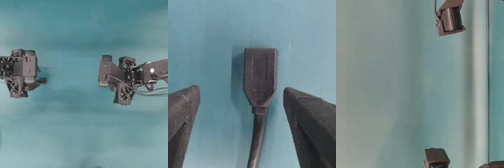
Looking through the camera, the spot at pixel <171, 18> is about 17.6 cm away.
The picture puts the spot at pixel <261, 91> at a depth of 16.4 cm.
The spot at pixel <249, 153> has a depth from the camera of 17.9 cm.
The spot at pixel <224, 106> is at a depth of 18.0 cm.
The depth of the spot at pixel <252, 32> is 17.7 cm.
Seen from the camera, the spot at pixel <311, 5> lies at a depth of 17.7 cm.
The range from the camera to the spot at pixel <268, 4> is 17.7 cm.
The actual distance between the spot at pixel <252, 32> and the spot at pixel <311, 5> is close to 3.5 cm.
